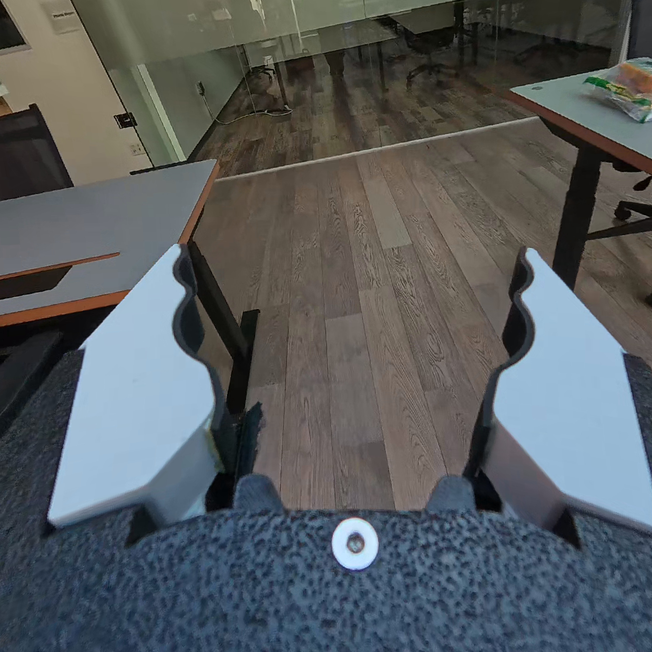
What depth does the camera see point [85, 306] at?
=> 0.894 m
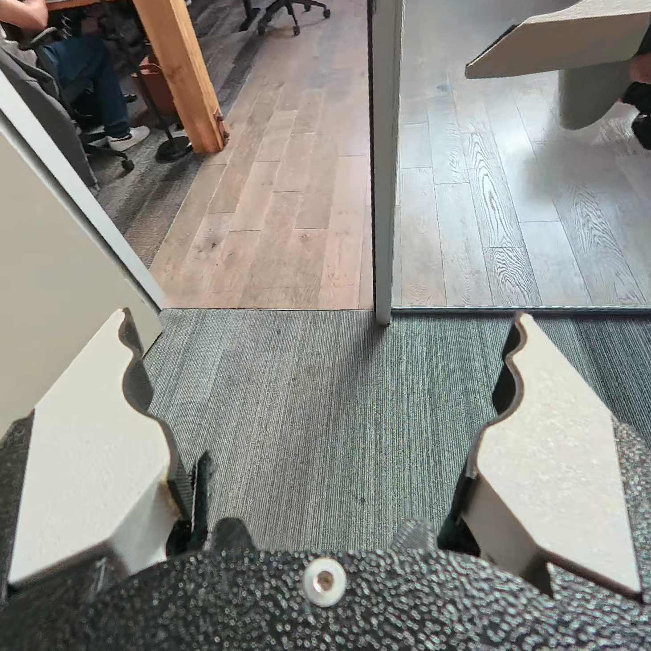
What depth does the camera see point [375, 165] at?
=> 0.847 m
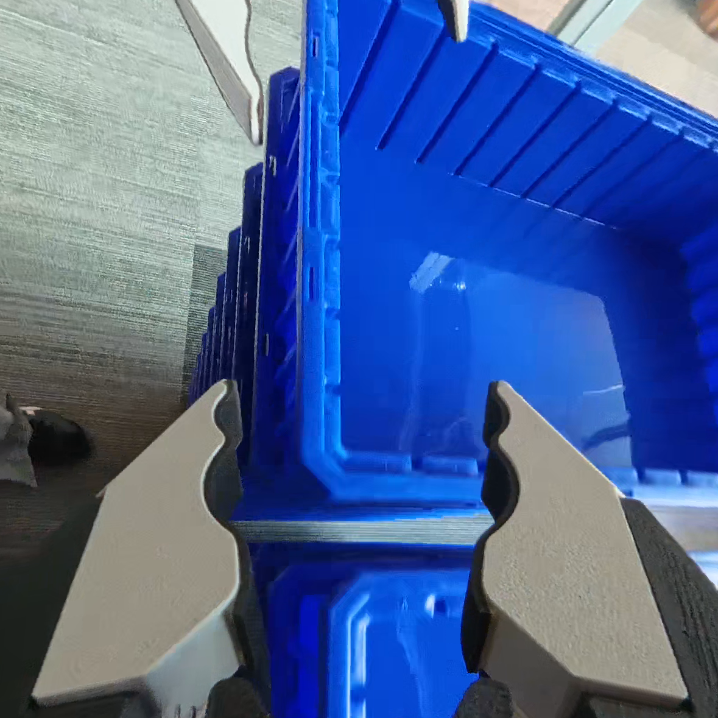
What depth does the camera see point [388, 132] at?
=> 0.364 m
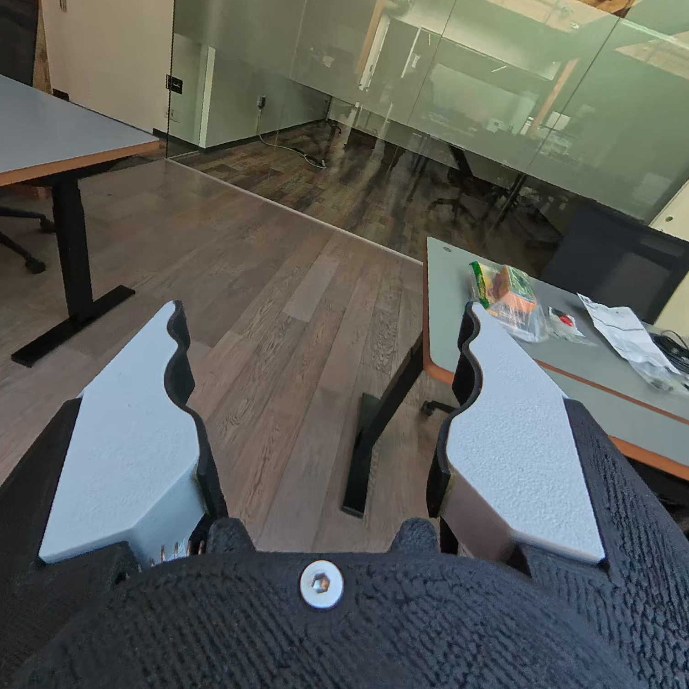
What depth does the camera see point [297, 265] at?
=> 2.459 m
